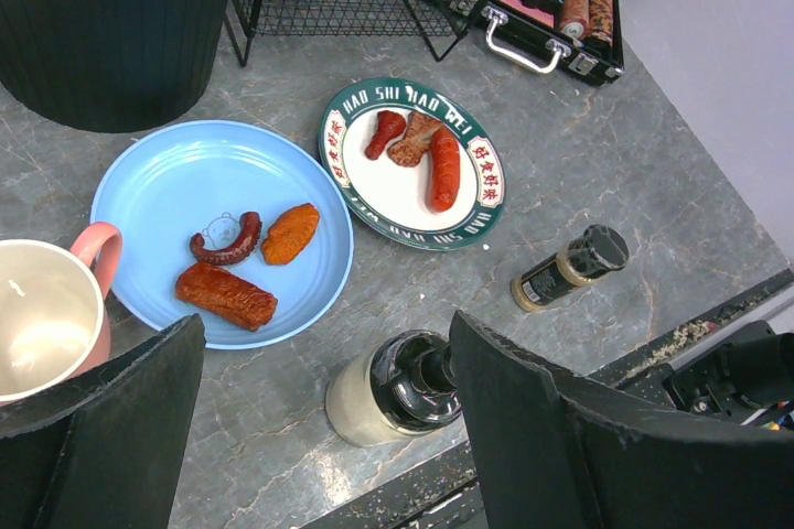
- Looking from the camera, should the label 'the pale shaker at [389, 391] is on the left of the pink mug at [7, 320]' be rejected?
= yes
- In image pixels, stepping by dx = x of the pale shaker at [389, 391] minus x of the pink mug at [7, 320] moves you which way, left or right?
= right
